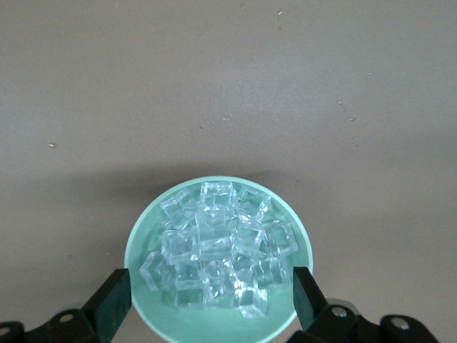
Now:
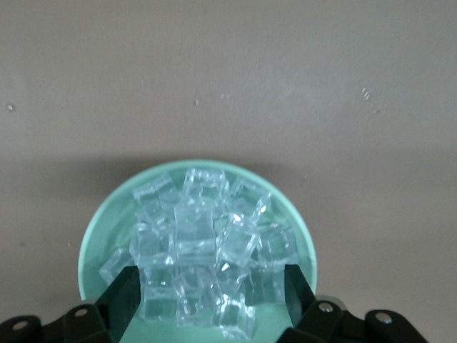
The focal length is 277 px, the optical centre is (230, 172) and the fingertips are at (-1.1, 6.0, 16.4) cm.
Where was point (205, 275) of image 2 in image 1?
[224, 266]
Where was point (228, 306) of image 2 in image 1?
[244, 292]
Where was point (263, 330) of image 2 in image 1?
[275, 308]
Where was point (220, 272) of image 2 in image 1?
[235, 263]
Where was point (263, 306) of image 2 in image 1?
[273, 289]
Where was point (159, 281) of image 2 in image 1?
[187, 274]
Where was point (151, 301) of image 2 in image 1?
[181, 292]
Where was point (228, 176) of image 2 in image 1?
[234, 186]
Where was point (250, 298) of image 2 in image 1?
[261, 282]
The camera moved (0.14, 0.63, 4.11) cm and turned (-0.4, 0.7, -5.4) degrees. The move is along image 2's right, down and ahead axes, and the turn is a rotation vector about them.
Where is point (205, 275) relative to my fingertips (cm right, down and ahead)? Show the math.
Match in image 1: (224, 266)
Lens distortion: small
Corrected for the turn = (224, 266) rotated by (0.4, -0.7, 5.4) degrees = (212, 263)
Shift in y = 263 - 275 = -12 px
Pixels from centre = 263 - 172 = 91 px
Depth = (focal length · move down - pixels from centre · move ahead) / shift = (277 · 0.63 - 91 · 4.11) / (-12) = (174.51 - 374.01) / (-12) = -199.5 / (-12) = 16.6 cm
Right of the camera = (x - centre x) · depth / focal length = (205 - 230) · 16.6 / 277 = -1.5 cm
Down from the camera = (y - centre y) · depth / focal length = (275 - 172) · 16.6 / 277 = 6.2 cm
Offset = (right, down, depth) - fingertips = (-1.5, 6.2, 16.6) - (-1.1, 6.0, 16.4) = (-0.4, 0.2, 0.2) cm
Between the fingers? yes
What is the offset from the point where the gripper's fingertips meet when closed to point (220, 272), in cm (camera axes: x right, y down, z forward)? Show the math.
Match in image 1: (235, 263)
Lens distortion: small
Corrected for the turn = (235, 263) rotated by (0.4, -0.7, 5.4) degrees = (223, 261)
Shift in y = 261 - 272 = -11 px
Pixels from centre = 261 - 172 = 89 px
Depth = (focal length · move down - pixels from centre · move ahead) / shift = (277 · 0.63 - 89 · 4.11) / (-11) = (174.51 - 365.79) / (-11) = -191.28 / (-11) = 17.4 cm
Right of the camera = (x - centre x) · depth / focal length = (220 - 230) · 17.4 / 277 = -0.6 cm
Down from the camera = (y - centre y) · depth / focal length = (272 - 172) · 17.4 / 277 = 6.3 cm
Offset = (right, down, depth) - fingertips = (-0.6, 6.3, 17.4) - (-1.1, 6.0, 16.4) = (0.5, 0.3, 1.0) cm
Between the fingers? maybe
